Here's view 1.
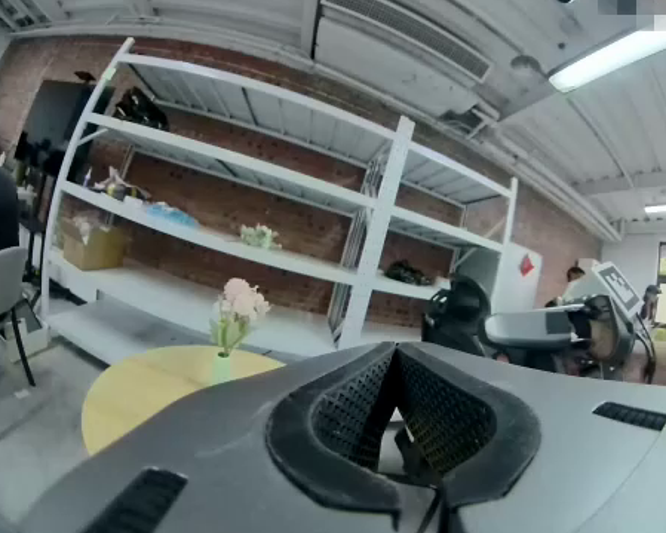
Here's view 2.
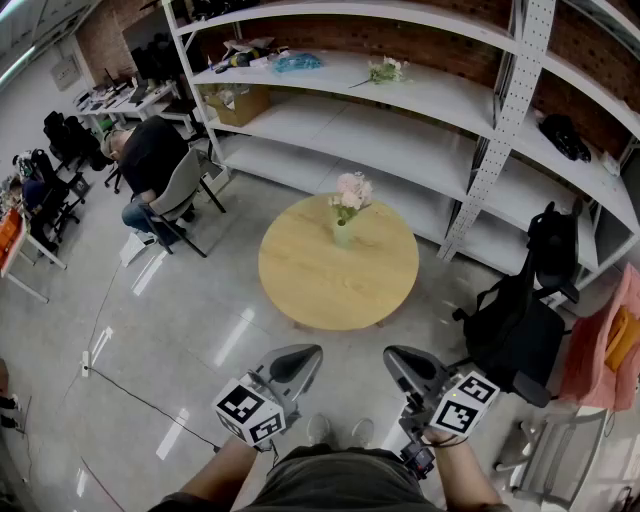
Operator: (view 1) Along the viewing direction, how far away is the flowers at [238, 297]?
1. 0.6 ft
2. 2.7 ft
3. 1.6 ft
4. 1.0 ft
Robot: 3. 1.6 ft
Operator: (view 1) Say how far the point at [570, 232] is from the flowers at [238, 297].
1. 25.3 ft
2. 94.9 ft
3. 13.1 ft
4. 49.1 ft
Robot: 3. 13.1 ft
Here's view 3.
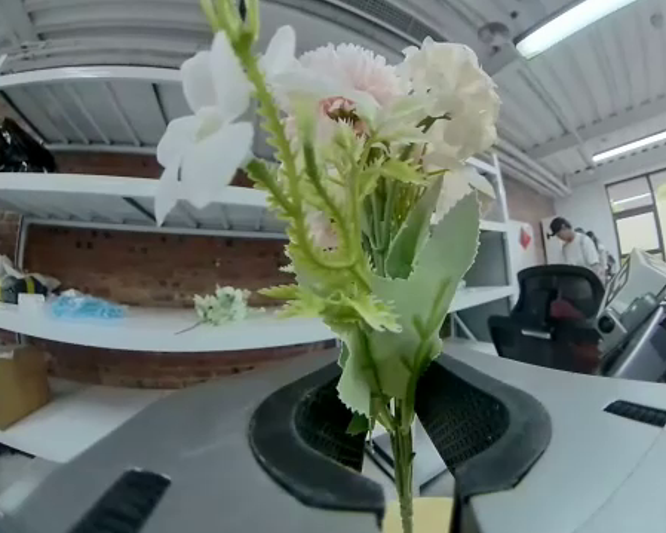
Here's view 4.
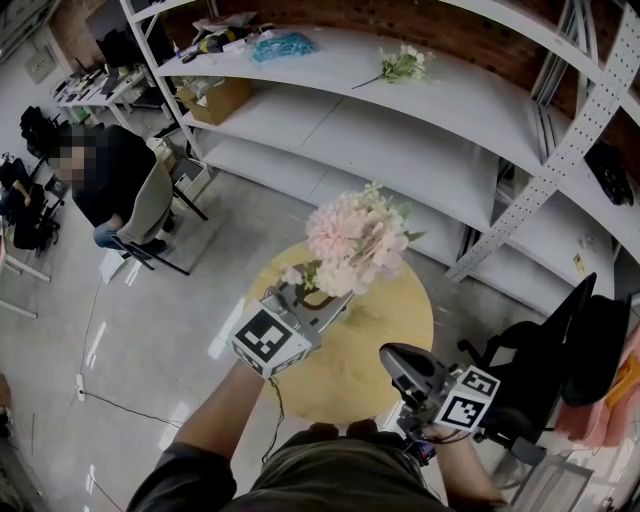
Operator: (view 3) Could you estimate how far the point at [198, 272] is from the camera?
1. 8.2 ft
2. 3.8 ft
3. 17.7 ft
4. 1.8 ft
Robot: 2. 3.8 ft
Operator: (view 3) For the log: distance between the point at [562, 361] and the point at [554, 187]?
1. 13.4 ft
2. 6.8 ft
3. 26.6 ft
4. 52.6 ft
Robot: 1. 13.4 ft
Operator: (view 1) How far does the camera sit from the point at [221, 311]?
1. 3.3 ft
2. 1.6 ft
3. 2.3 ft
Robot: 2. 1.6 ft
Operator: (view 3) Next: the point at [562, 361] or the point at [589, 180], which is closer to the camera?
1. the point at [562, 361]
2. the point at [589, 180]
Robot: 1. the point at [562, 361]
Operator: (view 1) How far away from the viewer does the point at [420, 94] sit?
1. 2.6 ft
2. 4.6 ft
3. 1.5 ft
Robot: 2. 4.6 ft
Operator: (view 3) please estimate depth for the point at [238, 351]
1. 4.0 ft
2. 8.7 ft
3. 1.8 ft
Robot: 1. 4.0 ft
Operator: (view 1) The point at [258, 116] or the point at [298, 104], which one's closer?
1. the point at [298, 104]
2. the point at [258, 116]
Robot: 1. the point at [298, 104]
